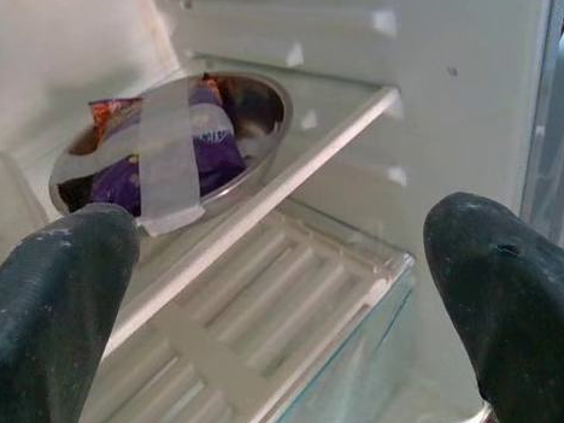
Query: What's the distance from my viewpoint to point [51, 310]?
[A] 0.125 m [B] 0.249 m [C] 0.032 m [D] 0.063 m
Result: D
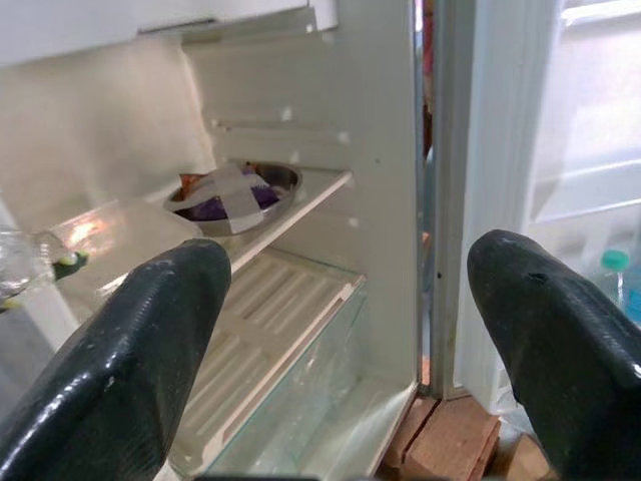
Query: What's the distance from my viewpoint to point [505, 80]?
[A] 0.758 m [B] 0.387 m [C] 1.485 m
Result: B
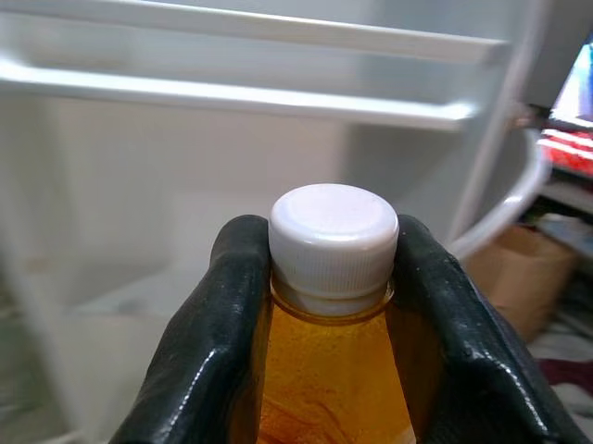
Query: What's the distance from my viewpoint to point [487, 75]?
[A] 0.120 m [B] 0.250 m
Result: B
